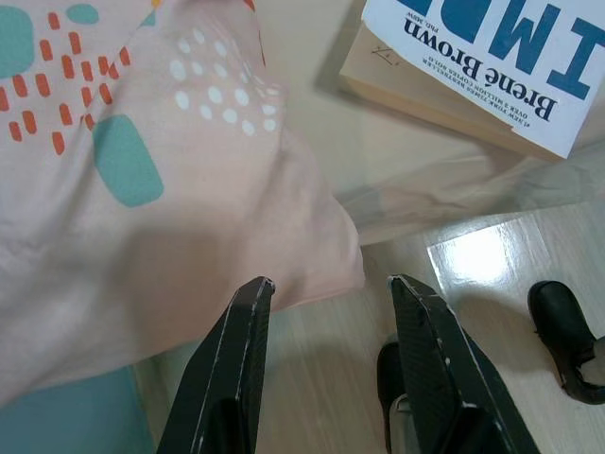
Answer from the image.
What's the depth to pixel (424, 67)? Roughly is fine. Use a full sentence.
Pixel (424, 67) lies at roughly 21 centimeters from the camera.
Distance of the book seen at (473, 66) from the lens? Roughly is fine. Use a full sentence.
From the lens, the book seen at (473, 66) is about 21 centimeters away.
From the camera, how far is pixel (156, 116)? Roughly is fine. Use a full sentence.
Relative to the camera, pixel (156, 116) sits at a depth of 17 centimeters.
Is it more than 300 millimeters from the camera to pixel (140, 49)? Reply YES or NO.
NO.
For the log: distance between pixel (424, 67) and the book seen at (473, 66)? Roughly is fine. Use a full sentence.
Measured point to point, pixel (424, 67) and the book seen at (473, 66) are 3 centimeters apart.
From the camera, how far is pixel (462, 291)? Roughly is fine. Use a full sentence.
In camera coordinates, pixel (462, 291) has a depth of 64 centimeters.
